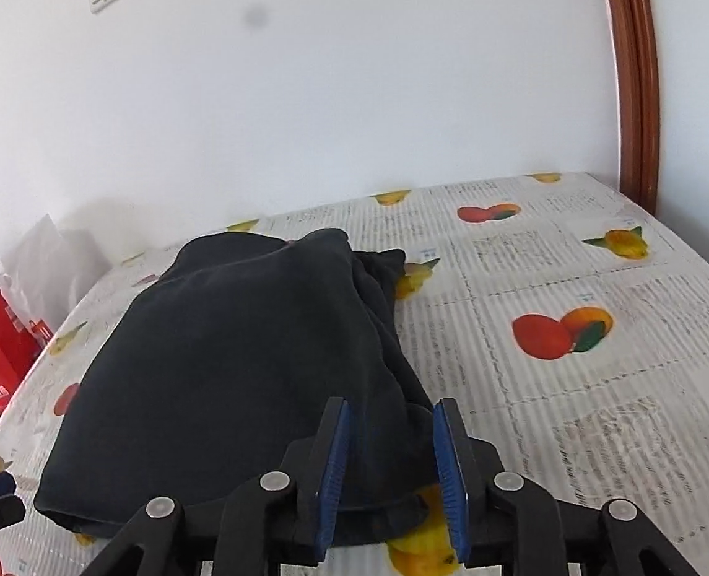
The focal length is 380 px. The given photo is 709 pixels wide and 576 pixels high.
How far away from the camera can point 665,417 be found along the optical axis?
0.169 meters

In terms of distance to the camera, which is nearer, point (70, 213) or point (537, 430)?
point (537, 430)

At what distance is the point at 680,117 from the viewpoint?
36.9 centimetres

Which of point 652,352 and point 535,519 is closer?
point 535,519

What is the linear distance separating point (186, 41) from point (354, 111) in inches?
12.00

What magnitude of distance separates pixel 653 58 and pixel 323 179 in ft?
1.910

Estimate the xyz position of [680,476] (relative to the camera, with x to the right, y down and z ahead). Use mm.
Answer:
(181, 104, 134)

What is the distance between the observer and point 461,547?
60mm

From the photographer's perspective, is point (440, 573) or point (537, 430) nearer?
point (440, 573)

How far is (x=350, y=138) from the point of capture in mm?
555

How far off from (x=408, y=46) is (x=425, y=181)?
0.718 ft

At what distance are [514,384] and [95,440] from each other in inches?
10.50

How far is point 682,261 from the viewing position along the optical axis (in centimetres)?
28.7

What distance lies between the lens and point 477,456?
82 millimetres

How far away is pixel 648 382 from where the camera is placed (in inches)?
7.70

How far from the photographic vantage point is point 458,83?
0.499m

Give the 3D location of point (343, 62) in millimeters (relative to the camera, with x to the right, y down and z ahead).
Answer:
(-23, -334, 493)
